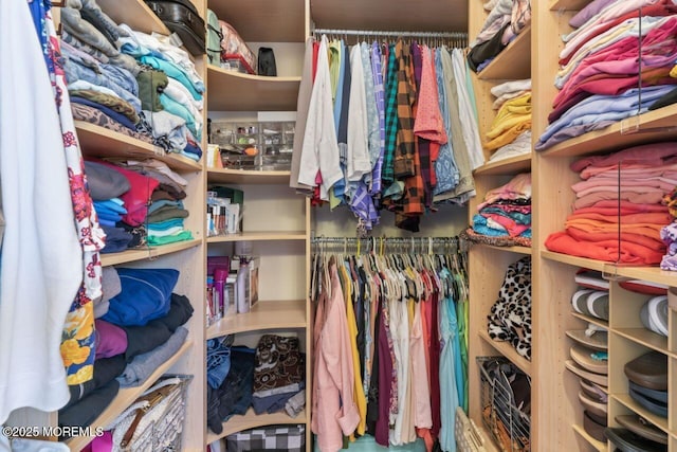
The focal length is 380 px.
1. Out of the black garment at pixel 157,328 and the folded purple garment at pixel 109,339, which is closer in? Format: JSON
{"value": "folded purple garment"}
2. How do the metal closet rod at pixel 392,33 and the folded navy blue garment at pixel 142,295 compare, which is closer to the camera? Format: JSON
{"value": "folded navy blue garment"}
3. depth of the surface at 425,150
(in meters) Format: JSON
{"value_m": 1.65}
4. I'm checking: the surface at 366,366 further than 0.7 metres from the camera? Format: JSON
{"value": true}
5. From the camera, how far is the surface at 433,340 in meters? Format: JSON
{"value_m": 1.83}
